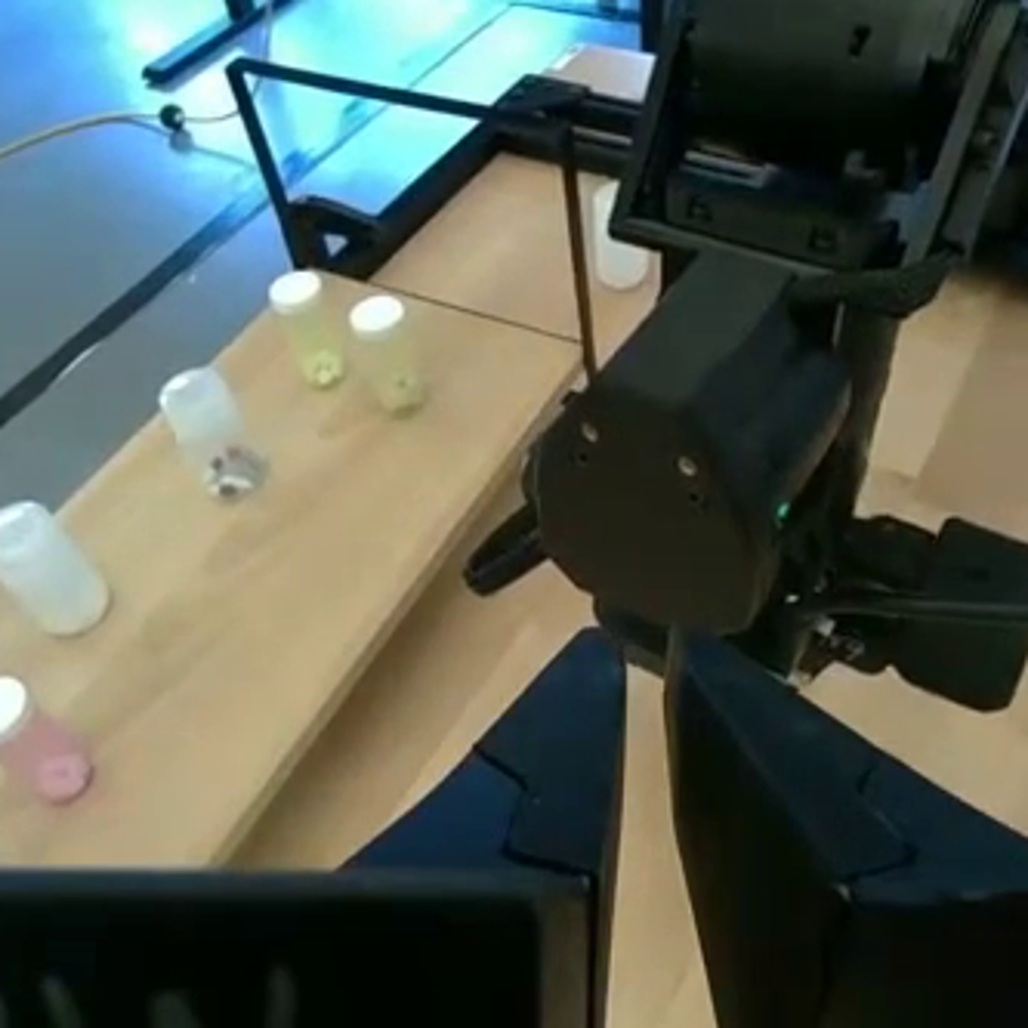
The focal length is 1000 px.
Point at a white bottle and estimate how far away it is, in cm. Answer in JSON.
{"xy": [29, 551], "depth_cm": 42.7}
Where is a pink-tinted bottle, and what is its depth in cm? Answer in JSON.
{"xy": [1, 720], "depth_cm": 36.6}
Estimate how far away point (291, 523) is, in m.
0.49
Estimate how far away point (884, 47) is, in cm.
21.1
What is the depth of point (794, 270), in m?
0.23
